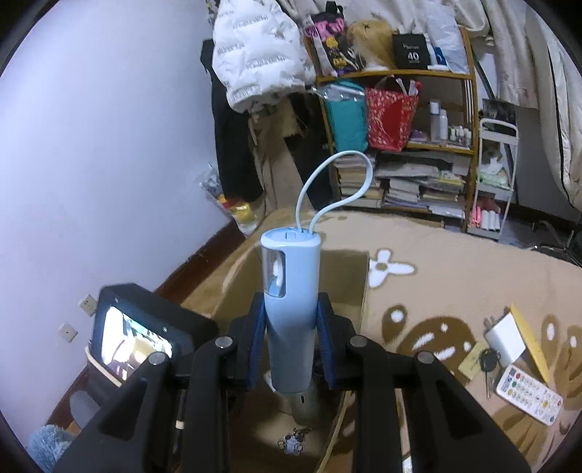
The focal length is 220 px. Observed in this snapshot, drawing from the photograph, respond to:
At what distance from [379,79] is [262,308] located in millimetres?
997

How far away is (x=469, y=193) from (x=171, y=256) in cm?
151.5

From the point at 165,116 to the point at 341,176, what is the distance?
93.7cm

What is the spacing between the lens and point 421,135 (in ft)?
2.712

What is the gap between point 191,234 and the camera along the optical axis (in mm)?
1148

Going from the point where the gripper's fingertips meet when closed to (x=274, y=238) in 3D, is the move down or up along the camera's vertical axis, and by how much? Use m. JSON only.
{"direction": "up", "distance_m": 0.038}

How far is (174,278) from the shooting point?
3.594ft

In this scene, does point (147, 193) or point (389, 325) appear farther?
point (147, 193)

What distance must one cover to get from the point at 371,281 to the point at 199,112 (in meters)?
1.172

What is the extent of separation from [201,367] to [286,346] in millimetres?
57

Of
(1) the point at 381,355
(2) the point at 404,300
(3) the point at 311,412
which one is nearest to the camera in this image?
(1) the point at 381,355

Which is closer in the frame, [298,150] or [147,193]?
[147,193]

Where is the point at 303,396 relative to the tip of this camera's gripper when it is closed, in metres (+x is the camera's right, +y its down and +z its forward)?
(0.010, 0.107, 0.043)

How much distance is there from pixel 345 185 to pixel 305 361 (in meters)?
1.041

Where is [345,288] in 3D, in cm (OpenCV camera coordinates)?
(7.0, 6.0, 27.6)

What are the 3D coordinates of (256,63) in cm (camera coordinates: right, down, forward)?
(-11.5, -60.3, 58.1)

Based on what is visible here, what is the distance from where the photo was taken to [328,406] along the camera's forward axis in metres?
0.175

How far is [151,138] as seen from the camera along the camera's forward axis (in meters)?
0.845

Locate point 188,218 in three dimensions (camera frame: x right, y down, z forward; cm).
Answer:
(-55.0, -12.3, 111.6)

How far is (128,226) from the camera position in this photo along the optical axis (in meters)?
0.859

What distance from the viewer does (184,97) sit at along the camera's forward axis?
0.897 meters

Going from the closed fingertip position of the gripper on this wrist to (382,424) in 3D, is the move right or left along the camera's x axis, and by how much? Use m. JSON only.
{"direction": "right", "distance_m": 0.023}

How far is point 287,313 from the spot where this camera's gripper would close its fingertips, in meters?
0.024

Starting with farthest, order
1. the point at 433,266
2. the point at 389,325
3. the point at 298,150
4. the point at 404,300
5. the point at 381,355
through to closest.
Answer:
the point at 298,150
the point at 433,266
the point at 404,300
the point at 389,325
the point at 381,355

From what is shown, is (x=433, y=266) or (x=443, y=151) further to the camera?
(x=443, y=151)

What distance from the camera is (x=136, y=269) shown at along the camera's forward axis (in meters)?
0.926

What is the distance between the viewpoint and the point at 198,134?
1.025m
